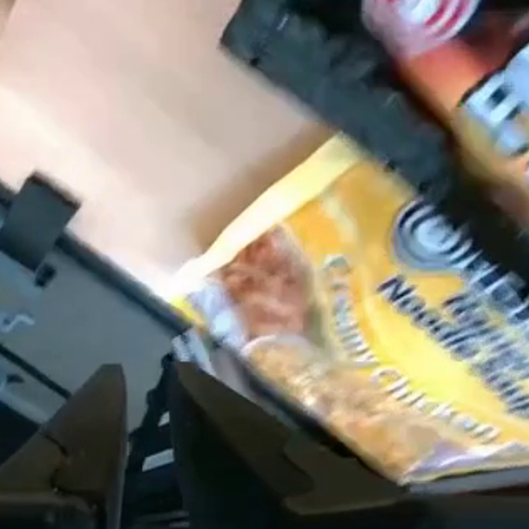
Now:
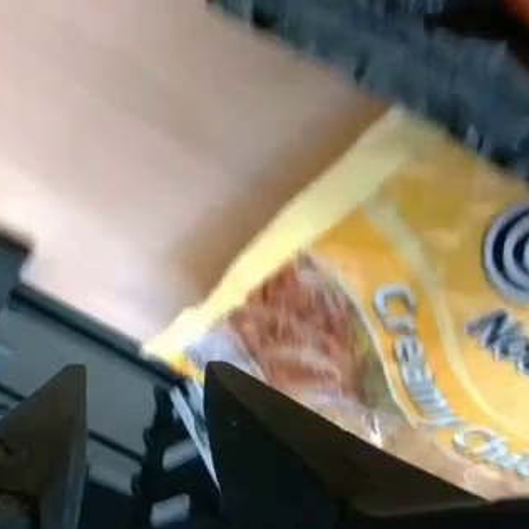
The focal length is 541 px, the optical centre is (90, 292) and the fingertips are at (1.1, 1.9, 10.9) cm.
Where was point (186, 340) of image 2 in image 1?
[186, 288]
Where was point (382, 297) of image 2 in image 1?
[329, 261]
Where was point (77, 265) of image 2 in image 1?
[110, 223]
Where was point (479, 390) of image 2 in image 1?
[388, 338]
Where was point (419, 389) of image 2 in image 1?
[348, 334]
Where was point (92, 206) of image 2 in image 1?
[128, 176]
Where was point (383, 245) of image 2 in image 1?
[330, 223]
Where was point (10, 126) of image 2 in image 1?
[77, 108]
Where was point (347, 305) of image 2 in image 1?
[303, 266]
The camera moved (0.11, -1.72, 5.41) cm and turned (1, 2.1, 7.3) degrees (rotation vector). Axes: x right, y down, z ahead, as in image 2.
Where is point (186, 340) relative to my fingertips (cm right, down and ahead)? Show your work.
Match in image 1: (186, 288)
Lens distortion: small
Without the rotation = (186, 288) rotated by (-1, -2.1, -7.3) degrees = (165, 287)
Disparity in y = 287 − 340 = -53 px
Pixels from centre = 287 − 292 = -5 px
Depth = (focal length × move down − pixels from centre × move ahead) ÷ disparity = (541 × (-1.72) − (-5) × 5.41) ÷ (-53) = (-930.52 − (-27.05)) ÷ (-53) = -903.47 ÷ (-53) = 17.0 cm
Right of the camera = (x − centre x) × depth ÷ focal length = (186 − 90) × 17.0 ÷ 541 = 3.0 cm
Down from the camera = (y − centre y) × depth ÷ focal length = (340 − 292) × 17.0 ÷ 541 = 1.5 cm
Offset = (right, down, depth) − fingertips = (3.0, 1.5, 17.0) − (1.1, 1.9, 10.9) = (1.9, -0.4, 6.1) cm
Between the fingers? no
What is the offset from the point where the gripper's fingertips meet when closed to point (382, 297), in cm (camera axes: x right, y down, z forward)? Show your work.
Match in image 1: (329, 261)
Lens distortion: small
Without the rotation = (329, 261) rotated by (-1, -2.1, -7.3) degrees = (300, 242)
Disparity in x = 300 − 382 = -82 px
Pixels from centre = 300 − 90 = 210 px
Depth = (focal length × move right − pixels from centre × move ahead) ÷ disparity = (541 × 0.11 − 210 × 5.41) ÷ (-82) = (59.51 − 1136.1) ÷ (-82) = -1076.59 ÷ (-82) = 13.1 cm
Right of the camera = (x − centre x) × depth ÷ focal length = (382 − 90) × 13.1 ÷ 541 = 7.1 cm
Down from the camera = (y − centre y) × depth ÷ focal length = (297 − 292) × 13.1 ÷ 541 = 0.1 cm
Offset = (right, down, depth) − fingertips = (7.1, 0.1, 13.1) − (1.1, 1.9, 10.9) = (6.0, -1.8, 2.2) cm
Between the fingers? no
